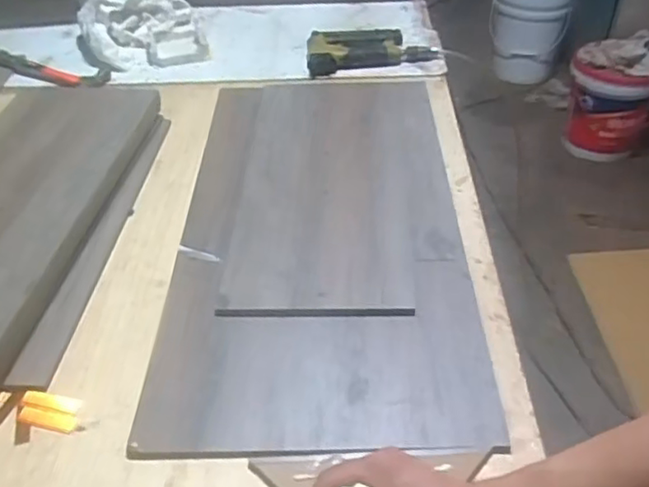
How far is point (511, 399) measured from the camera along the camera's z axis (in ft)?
2.127

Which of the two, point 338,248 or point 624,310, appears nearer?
point 338,248

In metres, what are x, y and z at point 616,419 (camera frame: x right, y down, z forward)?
(0.779, 0.471, 1.685)

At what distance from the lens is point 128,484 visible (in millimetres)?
599

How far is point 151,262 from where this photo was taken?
838 mm

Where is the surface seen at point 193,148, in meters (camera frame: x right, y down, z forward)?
(-0.211, -0.153, 1.016)

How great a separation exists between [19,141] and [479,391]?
0.758 m

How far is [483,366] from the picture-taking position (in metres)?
0.681

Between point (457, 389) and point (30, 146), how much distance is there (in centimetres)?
71.0

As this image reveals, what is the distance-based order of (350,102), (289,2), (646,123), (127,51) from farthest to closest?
1. (646,123)
2. (289,2)
3. (127,51)
4. (350,102)

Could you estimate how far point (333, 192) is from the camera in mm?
895

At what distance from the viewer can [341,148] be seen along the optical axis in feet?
3.184

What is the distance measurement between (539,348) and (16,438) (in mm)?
1479

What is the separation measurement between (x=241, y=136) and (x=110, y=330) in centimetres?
41.8

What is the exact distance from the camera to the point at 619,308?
6.073 ft

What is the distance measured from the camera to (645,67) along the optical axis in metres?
2.315

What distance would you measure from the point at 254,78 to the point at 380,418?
2.729 ft

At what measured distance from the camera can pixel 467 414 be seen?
24.96 inches

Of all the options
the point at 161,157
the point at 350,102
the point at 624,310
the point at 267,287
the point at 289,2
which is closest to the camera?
the point at 267,287

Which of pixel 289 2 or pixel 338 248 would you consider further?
pixel 289 2

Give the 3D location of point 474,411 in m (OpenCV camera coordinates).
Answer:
(0.151, 0.169, 0.635)

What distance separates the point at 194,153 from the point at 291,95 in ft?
0.780

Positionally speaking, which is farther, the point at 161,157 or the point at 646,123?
the point at 646,123
